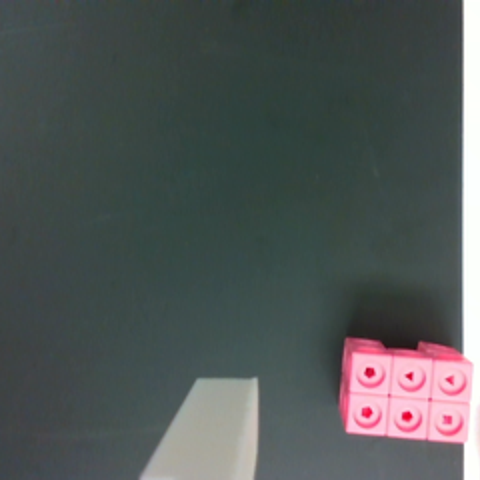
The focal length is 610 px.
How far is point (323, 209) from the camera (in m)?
0.334
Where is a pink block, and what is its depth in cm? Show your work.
Position in the image: (449, 417)
Edge pixels: (447, 440), (450, 402)
Span in the image = √((450 − 447)² + (440 − 402)²) = 38 px
Actual span ≈ 1.8 cm
Depth = focal length × actual span ÷ span in the image = 610 × 1.8 ÷ 38 = 28.9 cm
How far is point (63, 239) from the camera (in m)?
0.336
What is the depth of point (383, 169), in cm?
33.4
